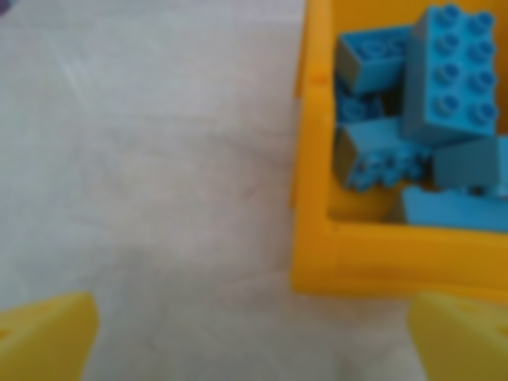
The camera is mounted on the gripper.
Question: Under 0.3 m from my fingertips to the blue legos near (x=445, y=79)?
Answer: Yes

